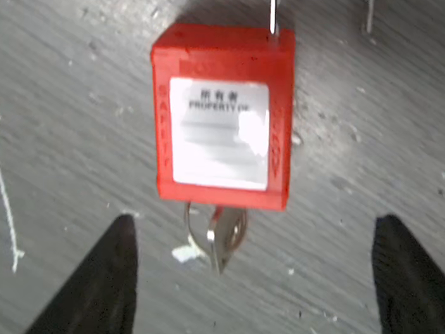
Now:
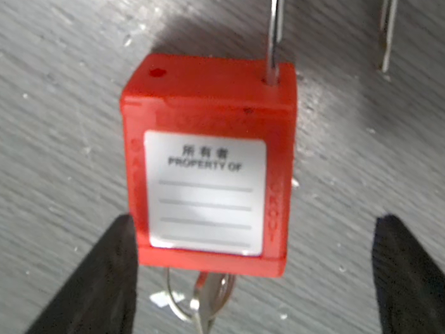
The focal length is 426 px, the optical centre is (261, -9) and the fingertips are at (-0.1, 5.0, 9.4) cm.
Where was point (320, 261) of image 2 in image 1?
[322, 215]
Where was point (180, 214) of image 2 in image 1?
[198, 152]
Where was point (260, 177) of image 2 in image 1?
[264, 118]
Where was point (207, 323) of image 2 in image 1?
[222, 261]
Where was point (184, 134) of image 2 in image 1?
[202, 79]
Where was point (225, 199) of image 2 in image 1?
[235, 138]
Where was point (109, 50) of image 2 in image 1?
[140, 21]
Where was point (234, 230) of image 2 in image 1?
[243, 166]
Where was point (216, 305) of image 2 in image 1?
[230, 245]
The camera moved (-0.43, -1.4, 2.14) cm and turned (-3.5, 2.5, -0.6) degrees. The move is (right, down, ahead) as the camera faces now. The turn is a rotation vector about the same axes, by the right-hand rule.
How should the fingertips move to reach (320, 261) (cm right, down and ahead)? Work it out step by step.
Match in image 1: (322, 215)
Lens distortion: small
With the camera's turn undone = (322, 215) rotated by (3.5, -2.5, 0.6) degrees = (299, 182)
Shift in y = 182 - 261 = -79 px
Pixels from centre = 182 - (-9) = 191 px
Depth = (focal length * move down - pixels from centre * move ahead) / shift = (426 * (-1.4) - 191 * 2.14) / (-79) = (-596.4 - 408.74) / (-79) = -1005.14 / (-79) = 12.7 cm
Right of the camera ~ 1.8 cm
Down from the camera ~ 7.5 cm
Offset = (right, down, depth) - fingertips = (1.8, 7.5, 12.7) - (-0.1, 5.0, 9.4) = (1.9, 2.5, 3.3) cm
If I closed now, would that point be between the fingertips? no
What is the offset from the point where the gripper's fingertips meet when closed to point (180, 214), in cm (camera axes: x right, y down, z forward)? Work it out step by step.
Match in image 1: (198, 152)
Lens distortion: small
With the camera's turn undone = (198, 152) rotated by (3.5, -2.5, 0.6) degrees = (179, 123)
Shift in y = 123 - 214 = -91 px
Pixels from centre = 123 - (-9) = 132 px
Depth = (focal length * move down - pixels from centre * move ahead) / shift = (426 * (-1.4) - 132 * 2.14) / (-91) = (-596.4 - 282.48) / (-91) = -878.88 / (-91) = 9.7 cm
Right of the camera ~ -1.8 cm
Down from the camera ~ 4.7 cm
Offset = (right, down, depth) - fingertips = (-1.8, 4.7, 9.7) - (-0.1, 5.0, 9.4) = (-1.7, -0.3, 0.3) cm
If I closed now, would that point be between the fingertips? yes
